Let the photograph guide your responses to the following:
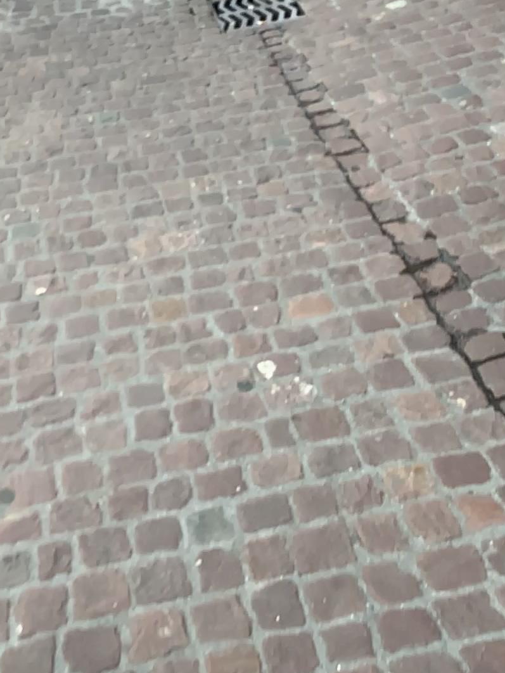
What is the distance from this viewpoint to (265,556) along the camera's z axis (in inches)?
74.1

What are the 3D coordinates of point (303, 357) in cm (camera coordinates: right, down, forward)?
(12, 5, 234)

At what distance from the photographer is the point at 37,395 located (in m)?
2.31

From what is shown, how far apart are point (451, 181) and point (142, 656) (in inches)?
67.3

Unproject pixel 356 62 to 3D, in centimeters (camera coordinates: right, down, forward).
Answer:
(38, -101, 371)

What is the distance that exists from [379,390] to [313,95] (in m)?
1.62

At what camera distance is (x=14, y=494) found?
2064mm

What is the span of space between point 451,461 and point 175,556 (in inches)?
22.5

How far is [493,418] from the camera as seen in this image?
211 cm

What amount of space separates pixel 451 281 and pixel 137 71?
1872 mm

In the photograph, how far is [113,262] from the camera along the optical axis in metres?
2.75

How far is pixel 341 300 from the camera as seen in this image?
2510 mm

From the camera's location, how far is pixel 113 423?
2217 millimetres

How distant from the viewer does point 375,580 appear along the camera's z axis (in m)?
1.82

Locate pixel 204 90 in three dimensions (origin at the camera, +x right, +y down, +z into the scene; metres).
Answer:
(-0.18, -0.90, 3.67)

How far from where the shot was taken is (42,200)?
3.07 metres
